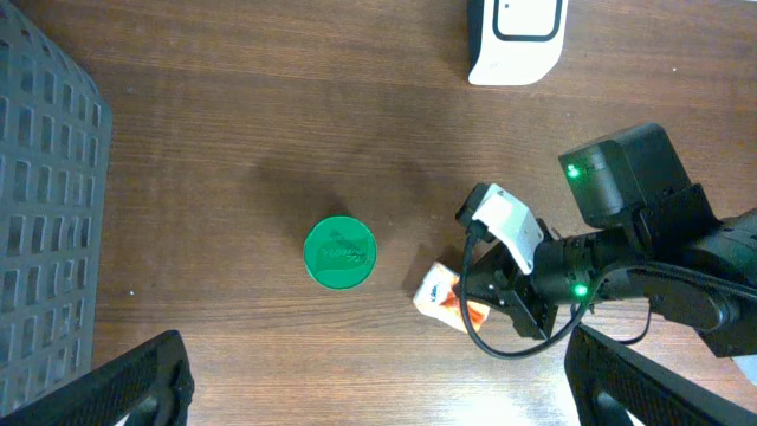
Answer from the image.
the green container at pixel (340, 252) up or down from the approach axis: down
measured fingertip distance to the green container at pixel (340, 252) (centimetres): 24.7
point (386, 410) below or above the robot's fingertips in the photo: below
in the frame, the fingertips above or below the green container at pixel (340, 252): below
